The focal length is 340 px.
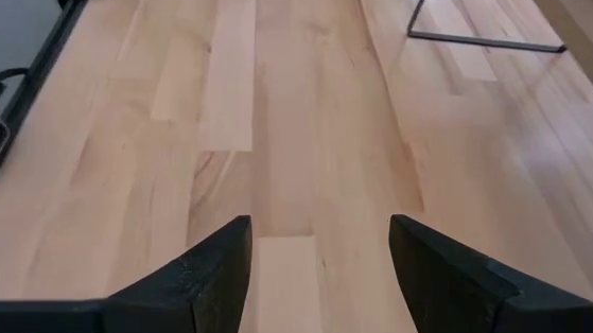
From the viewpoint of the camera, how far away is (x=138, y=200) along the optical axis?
10.03 inches

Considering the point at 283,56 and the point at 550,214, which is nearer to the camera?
the point at 550,214

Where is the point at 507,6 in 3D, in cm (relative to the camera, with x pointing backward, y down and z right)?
(-49.1, -22.7, 29.9)

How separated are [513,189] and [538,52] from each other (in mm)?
235

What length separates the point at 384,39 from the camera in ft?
1.346

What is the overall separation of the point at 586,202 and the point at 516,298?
1.054ft

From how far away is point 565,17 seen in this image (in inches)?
7.50

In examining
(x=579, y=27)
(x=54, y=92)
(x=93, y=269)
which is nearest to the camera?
(x=579, y=27)

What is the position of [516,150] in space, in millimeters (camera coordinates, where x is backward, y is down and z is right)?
(-327, -16, 208)

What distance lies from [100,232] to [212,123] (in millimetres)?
126

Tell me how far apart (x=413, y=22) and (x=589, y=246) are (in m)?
0.292

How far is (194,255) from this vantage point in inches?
2.98

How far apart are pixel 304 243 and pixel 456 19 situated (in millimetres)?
382

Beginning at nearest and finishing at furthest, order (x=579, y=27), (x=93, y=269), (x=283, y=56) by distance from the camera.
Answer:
1. (x=579, y=27)
2. (x=93, y=269)
3. (x=283, y=56)

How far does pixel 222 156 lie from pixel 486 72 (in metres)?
0.314

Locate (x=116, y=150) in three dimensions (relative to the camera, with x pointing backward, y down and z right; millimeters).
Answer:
(-280, -13, -148)

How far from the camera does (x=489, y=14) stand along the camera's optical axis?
0.473m

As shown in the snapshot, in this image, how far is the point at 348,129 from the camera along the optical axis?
0.319 meters

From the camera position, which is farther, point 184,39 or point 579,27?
point 184,39

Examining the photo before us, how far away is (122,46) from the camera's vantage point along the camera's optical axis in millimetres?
357

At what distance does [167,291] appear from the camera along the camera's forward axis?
60 mm

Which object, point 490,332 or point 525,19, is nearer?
point 490,332

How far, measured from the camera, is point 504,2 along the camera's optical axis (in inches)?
19.53
